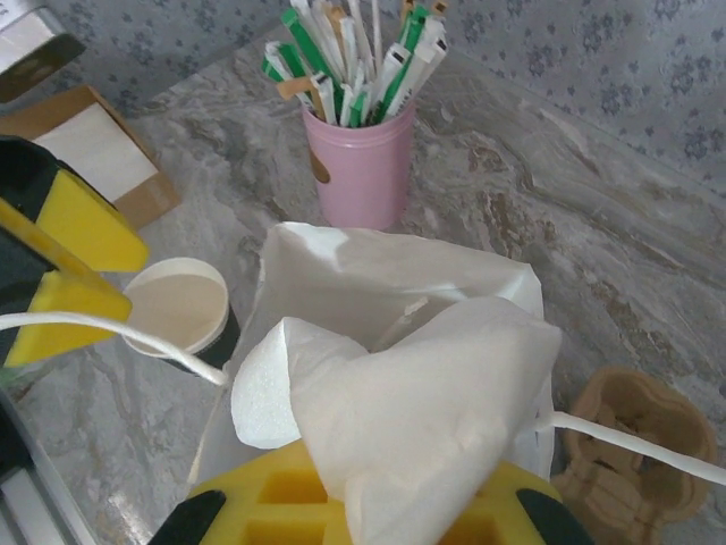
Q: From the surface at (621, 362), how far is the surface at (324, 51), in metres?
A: The distance separating the surface at (621, 362) and the surface at (324, 51) is roughly 0.41 m.
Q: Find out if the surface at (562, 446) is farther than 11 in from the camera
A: yes
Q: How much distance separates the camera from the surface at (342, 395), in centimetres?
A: The surface at (342, 395) appears at a camera distance of 6 cm.
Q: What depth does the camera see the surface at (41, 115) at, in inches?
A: In camera coordinates, the surface at (41, 115) has a depth of 22 in.
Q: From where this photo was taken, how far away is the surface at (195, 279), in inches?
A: The distance from the camera to the surface at (195, 279) is 15 in.
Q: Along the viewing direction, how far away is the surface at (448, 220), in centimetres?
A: The surface at (448, 220) lies at roughly 52 cm from the camera.
